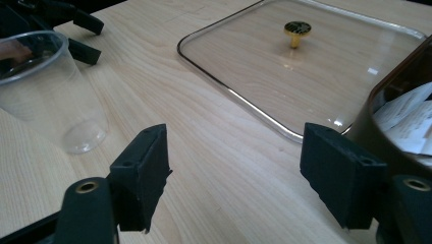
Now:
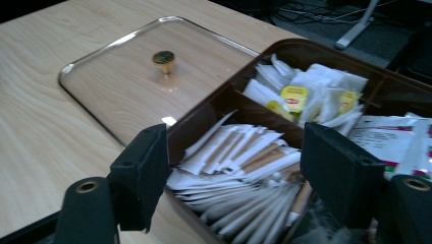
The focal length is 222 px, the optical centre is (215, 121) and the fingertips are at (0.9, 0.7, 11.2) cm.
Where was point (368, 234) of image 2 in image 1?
out of view
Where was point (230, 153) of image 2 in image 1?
out of view
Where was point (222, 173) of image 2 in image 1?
out of view
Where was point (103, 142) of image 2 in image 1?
[240, 115]
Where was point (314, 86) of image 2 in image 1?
out of view
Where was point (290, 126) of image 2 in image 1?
out of view
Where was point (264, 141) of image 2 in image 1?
out of view
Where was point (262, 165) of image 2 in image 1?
out of view
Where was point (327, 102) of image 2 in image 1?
out of view
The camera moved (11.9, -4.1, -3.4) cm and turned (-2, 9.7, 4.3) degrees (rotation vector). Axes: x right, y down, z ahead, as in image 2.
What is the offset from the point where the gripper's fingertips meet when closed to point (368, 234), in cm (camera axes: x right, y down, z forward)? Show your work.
Match in image 1: out of view, so can't triangulate
Depth ~ 14.3 cm
Right of the camera = (x - centre x) * depth / focal length = (368 - 215) * 14.3 / 222 = 9.9 cm
Down from the camera = (y - centre y) * depth / focal length = (234 - 121) * 14.3 / 222 = 7.3 cm
Offset = (right, down, depth) - fingertips = (9.9, 7.3, 14.3) - (0.9, 0.7, 11.2) = (9.0, 6.6, 3.1) cm
Would closing now pinch that exact spot? no
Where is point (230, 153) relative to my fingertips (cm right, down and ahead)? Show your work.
Match in image 1: out of view, so can't triangulate
Depth ~ 21.3 cm
Right of the camera = (x - centre x) * depth / focal length = (230 - 215) * 21.3 / 222 = 1.4 cm
Down from the camera = (y - centre y) * depth / focal length = (153 - 121) * 21.3 / 222 = 3.1 cm
Offset = (right, down, depth) - fingertips = (1.4, 3.1, 21.3) - (0.9, 0.7, 11.2) = (0.5, 2.4, 10.1) cm
Would closing now pinch that exact spot? no
